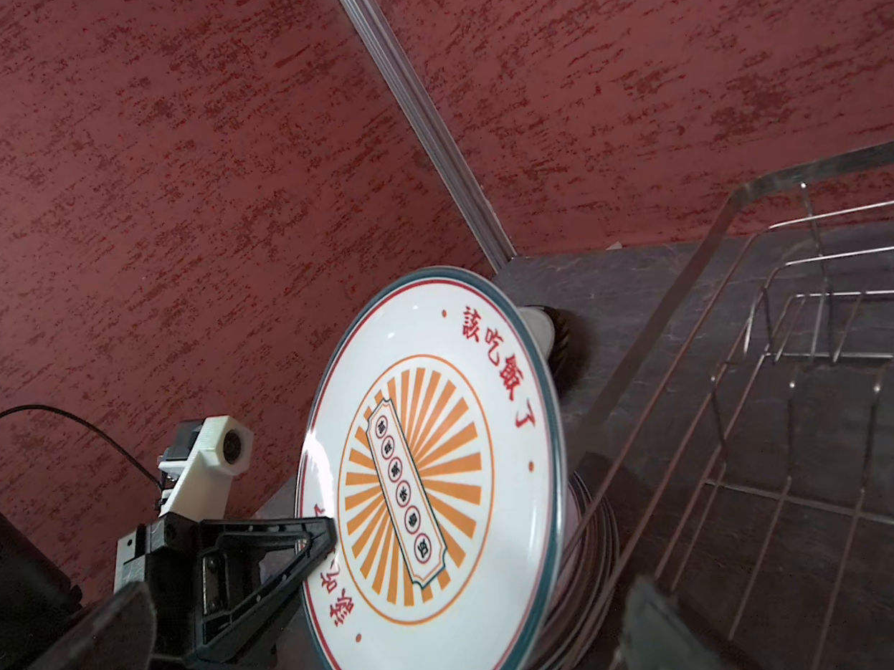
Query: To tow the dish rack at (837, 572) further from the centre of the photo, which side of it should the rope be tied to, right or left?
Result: right
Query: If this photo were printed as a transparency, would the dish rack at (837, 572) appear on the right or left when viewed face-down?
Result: left
